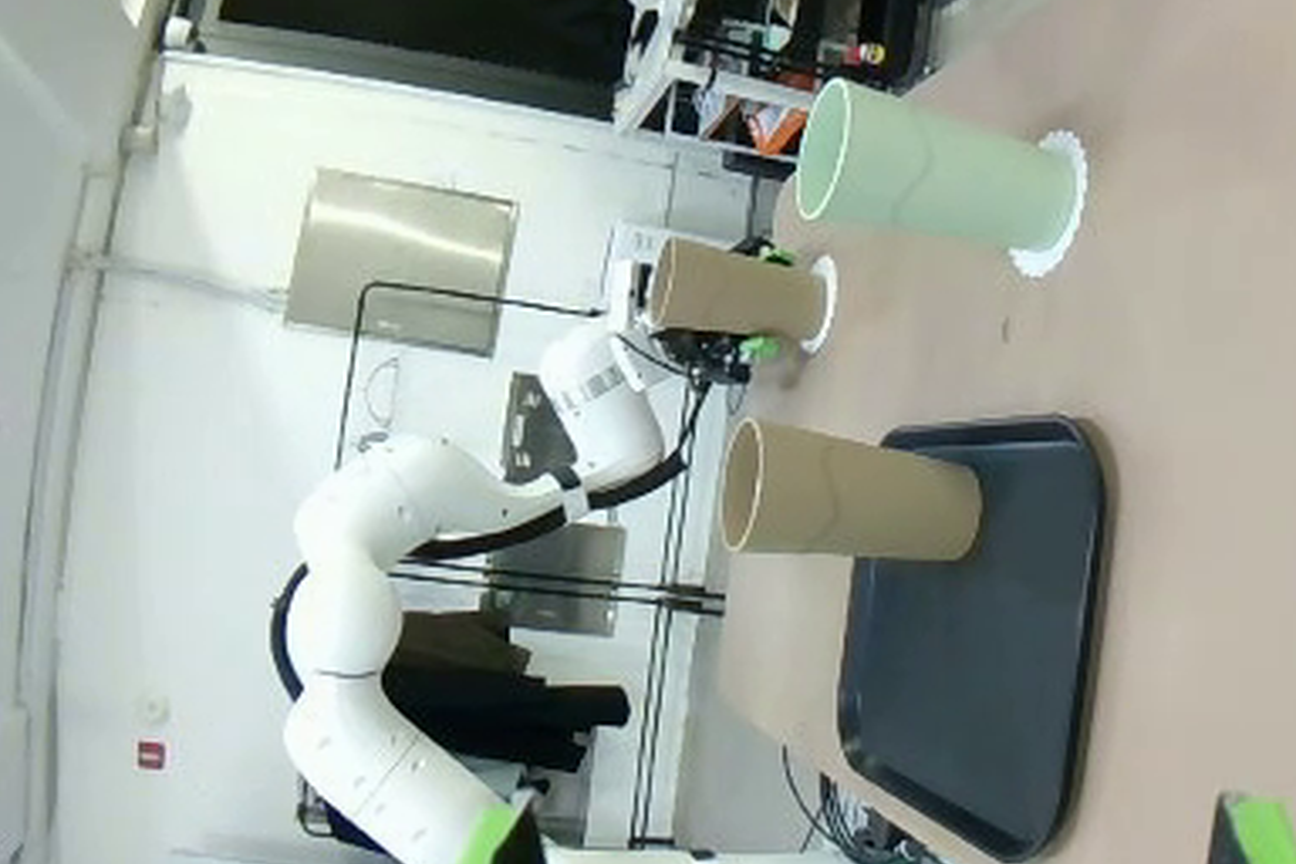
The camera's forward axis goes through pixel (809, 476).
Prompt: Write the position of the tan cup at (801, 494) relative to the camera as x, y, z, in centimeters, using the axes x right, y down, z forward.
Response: (-0.6, 0.1, 74.1)

